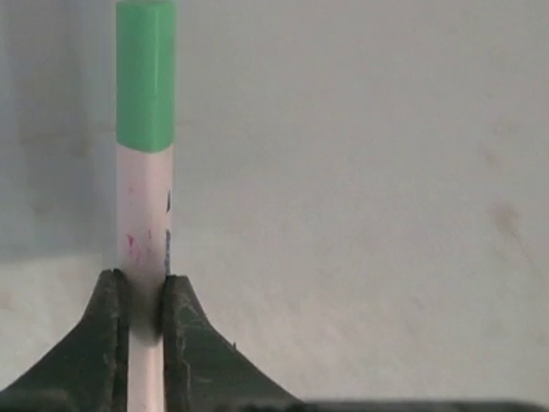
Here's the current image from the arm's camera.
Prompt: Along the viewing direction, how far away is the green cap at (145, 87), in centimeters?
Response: 11.9

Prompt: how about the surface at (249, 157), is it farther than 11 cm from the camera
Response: Yes.

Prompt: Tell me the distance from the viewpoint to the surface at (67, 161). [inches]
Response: 5.7

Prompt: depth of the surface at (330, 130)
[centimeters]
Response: 17.3

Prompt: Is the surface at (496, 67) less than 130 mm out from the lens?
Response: No.

